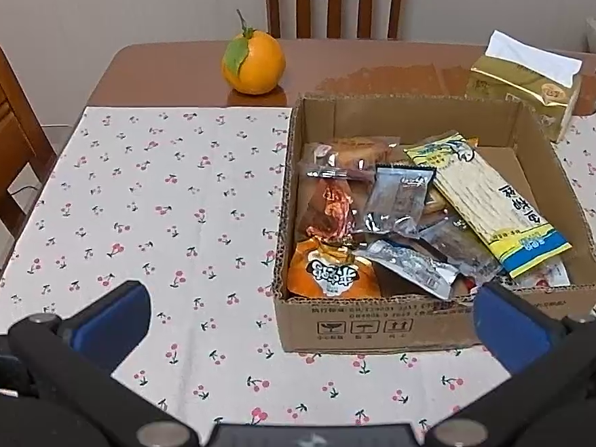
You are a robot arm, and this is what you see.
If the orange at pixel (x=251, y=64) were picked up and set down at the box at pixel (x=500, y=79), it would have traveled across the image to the right.
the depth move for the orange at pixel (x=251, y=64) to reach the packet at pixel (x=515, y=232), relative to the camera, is closer
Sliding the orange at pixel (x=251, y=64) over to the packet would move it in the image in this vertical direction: down.
